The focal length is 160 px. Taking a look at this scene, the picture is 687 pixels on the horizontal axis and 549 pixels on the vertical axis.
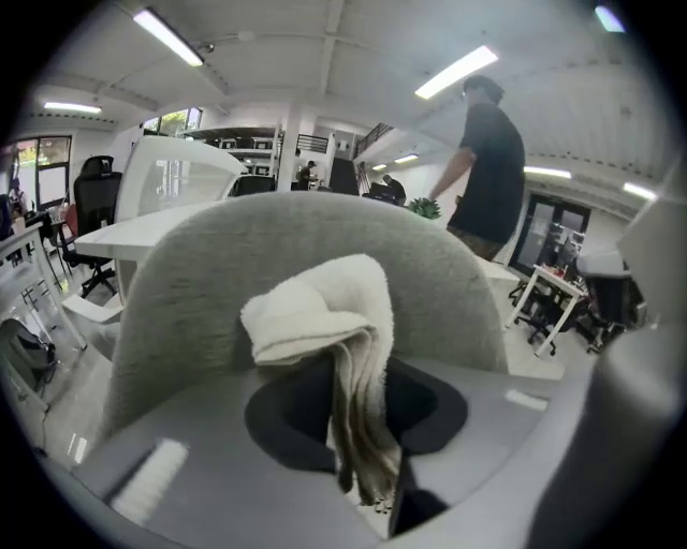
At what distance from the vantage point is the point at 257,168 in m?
2.203

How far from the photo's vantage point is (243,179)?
167.7cm

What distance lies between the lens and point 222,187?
423 millimetres

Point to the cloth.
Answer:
(323,306)

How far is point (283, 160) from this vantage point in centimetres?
252.1

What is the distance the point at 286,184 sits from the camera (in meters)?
2.737
